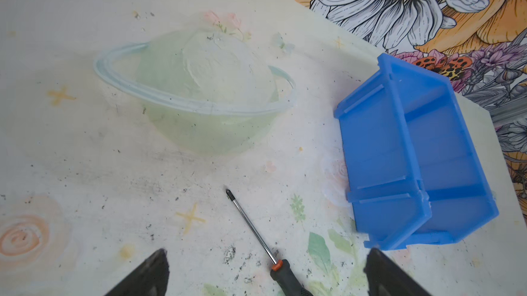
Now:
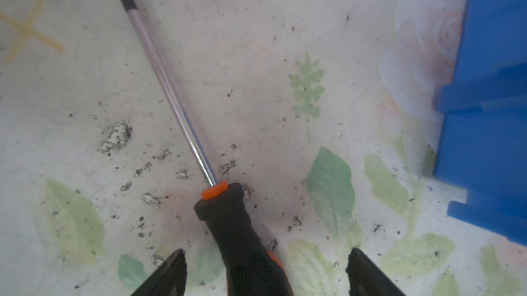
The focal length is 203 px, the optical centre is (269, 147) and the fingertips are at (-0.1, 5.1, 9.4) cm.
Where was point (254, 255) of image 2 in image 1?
[301, 289]
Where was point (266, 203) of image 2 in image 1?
[294, 266]
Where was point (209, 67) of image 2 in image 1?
[260, 211]
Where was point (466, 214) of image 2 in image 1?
[371, 245]
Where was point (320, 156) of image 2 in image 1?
[310, 236]
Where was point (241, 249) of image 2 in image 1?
[294, 288]
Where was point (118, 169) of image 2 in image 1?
[232, 269]
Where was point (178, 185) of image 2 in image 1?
[257, 269]
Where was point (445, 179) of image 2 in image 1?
[361, 231]
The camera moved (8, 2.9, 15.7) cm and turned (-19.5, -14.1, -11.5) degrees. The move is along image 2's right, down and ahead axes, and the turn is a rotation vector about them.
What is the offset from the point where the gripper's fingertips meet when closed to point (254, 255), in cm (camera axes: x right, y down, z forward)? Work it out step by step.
In image 1: (301, 289)
Lens distortion: small
Corrected for the turn = (301, 289) rotated by (19.5, 14.1, 11.5) degrees = (326, 215)
Parallax in x = 326 − 254 = 72 px
Pixels from centre = 326 − 269 = 57 px
Depth = (focal length × move right − pixels from centre × move ahead) / parallax = (203 × 8 − 57 × 15.7) / 72 = (1624 − 894.9) / 72 = 729.1 / 72 = 10.1 cm
Right of the camera ≈ -0.7 cm
Down from the camera ≈ 5.0 cm
From the fingertips = (right, down, depth) − fingertips = (-0.7, 5.0, 10.1) − (-0.1, 5.1, 9.4) = (-0.6, -0.1, 0.7) cm
Between the fingers? maybe
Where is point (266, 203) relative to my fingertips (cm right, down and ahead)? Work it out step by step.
In image 1: (294, 266)
Lens distortion: small, but non-square pixels can throw off triangulation
Depth ≈ 11.9 cm
Right of the camera ≈ -0.2 cm
Down from the camera ≈ 3.1 cm
From the fingertips = (right, down, depth) − fingertips = (-0.2, 3.1, 11.9) − (-0.1, 5.1, 9.4) = (-0.1, -2.0, 2.5) cm
Between the fingers? no
